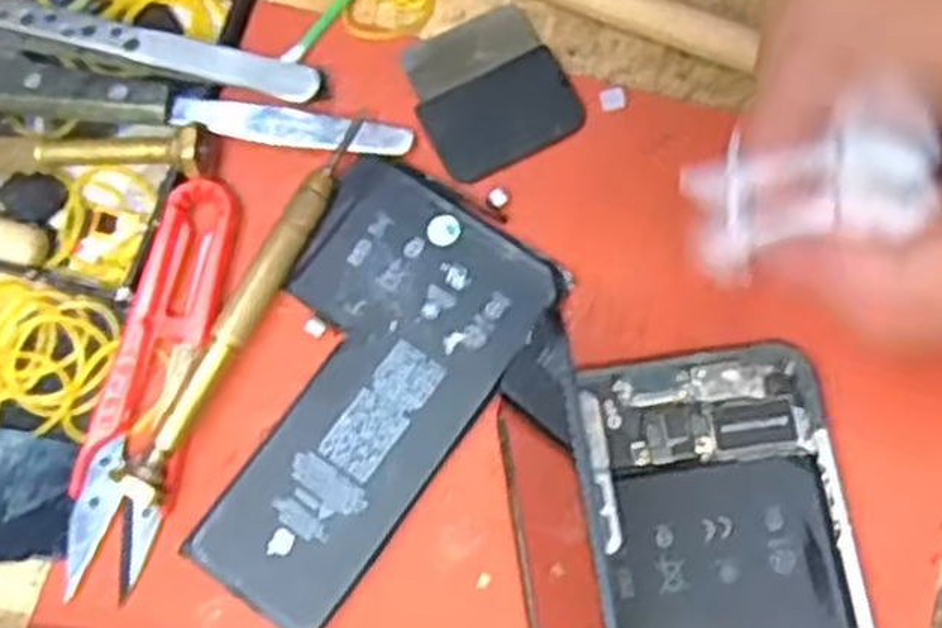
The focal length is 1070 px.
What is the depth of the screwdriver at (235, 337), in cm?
26.1
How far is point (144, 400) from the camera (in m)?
0.257
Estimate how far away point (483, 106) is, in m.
0.277
